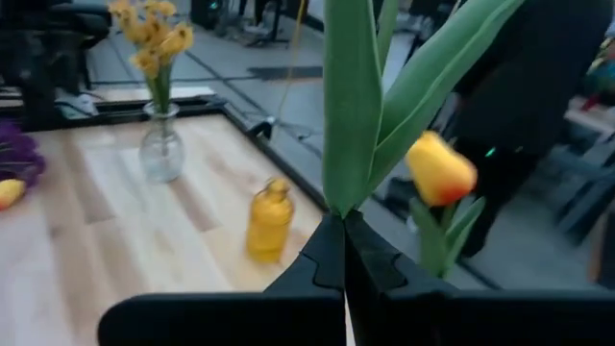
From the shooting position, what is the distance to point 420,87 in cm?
11.3

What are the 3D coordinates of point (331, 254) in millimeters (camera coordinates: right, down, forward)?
(4, 19, 74)

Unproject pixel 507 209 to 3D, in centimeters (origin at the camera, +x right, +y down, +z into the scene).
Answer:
(160.4, 28.5, 254.7)

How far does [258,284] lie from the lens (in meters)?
0.442

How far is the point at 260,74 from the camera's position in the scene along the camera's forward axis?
4.092 meters

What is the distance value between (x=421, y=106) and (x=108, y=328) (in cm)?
10.7

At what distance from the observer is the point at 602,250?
7.714 feet

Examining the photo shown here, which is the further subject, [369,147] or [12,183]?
[12,183]

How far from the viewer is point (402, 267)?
67 millimetres

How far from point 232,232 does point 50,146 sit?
15.37 inches

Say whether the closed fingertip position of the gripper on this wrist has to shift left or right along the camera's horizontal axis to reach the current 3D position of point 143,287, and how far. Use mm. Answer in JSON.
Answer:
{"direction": "left", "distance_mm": 227}

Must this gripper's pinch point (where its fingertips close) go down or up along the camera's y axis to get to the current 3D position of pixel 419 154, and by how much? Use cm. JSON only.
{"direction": "up", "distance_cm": 3.0}

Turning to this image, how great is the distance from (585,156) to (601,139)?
0.536 ft

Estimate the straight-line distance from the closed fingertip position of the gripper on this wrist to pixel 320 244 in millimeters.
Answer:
32

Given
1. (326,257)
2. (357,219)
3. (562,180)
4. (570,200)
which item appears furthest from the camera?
(562,180)

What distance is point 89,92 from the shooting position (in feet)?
2.413

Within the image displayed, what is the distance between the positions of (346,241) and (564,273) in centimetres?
261.8

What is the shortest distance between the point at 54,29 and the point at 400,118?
0.556 meters

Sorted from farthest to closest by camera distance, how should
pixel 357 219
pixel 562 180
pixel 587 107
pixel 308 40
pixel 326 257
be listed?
pixel 308 40, pixel 562 180, pixel 587 107, pixel 357 219, pixel 326 257

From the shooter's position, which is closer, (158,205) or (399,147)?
(399,147)

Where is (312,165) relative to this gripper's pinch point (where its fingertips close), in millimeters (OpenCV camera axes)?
(-6, -87, 2427)

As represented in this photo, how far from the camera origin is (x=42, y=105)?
0.594 meters

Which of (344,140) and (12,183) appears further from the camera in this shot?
(12,183)

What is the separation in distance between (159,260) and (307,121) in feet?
9.516

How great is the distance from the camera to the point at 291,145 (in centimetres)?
273.8

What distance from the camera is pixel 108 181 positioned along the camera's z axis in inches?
21.15

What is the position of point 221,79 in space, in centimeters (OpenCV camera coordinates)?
(-106.9, -111.8, 367.5)
